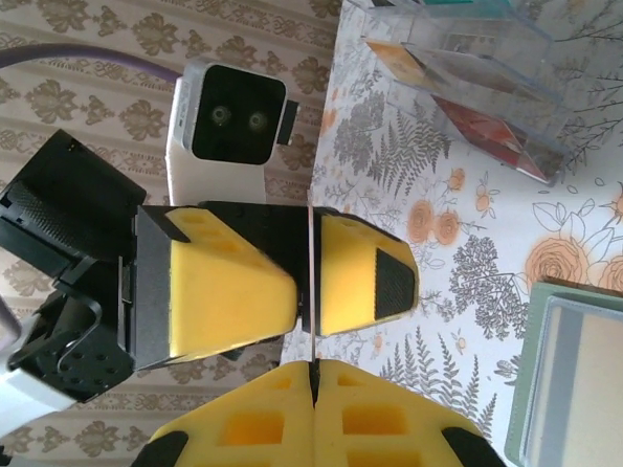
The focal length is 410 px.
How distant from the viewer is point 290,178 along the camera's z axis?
0.759 m

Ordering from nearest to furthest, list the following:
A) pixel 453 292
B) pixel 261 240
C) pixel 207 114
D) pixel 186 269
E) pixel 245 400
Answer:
pixel 245 400 < pixel 186 269 < pixel 207 114 < pixel 261 240 < pixel 453 292

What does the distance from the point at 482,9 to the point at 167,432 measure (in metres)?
0.234

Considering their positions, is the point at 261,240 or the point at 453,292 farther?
the point at 453,292

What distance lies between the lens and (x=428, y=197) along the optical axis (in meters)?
0.361

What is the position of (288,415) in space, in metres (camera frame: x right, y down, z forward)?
(-0.004, 0.030, 0.068)

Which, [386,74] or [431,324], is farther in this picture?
[386,74]

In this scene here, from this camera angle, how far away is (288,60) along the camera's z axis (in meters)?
0.727

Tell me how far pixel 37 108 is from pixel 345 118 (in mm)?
479

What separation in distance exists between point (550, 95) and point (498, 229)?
8.9cm

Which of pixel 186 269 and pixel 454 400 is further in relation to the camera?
pixel 454 400

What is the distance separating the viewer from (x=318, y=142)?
691 mm

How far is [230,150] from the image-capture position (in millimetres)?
187

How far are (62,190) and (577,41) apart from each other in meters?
0.300

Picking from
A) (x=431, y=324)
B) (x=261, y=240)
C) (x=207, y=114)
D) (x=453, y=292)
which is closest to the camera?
(x=207, y=114)

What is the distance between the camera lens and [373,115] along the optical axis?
19.59 inches

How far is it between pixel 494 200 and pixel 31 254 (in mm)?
294

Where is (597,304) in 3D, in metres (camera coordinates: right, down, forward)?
(0.140, 0.034, 0.199)

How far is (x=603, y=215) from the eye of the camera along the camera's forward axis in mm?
209

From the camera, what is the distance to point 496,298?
27.1cm

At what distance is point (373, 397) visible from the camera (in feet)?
0.239

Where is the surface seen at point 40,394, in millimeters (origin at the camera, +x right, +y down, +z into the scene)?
(-179, 106, 267)

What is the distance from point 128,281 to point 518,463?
225 mm
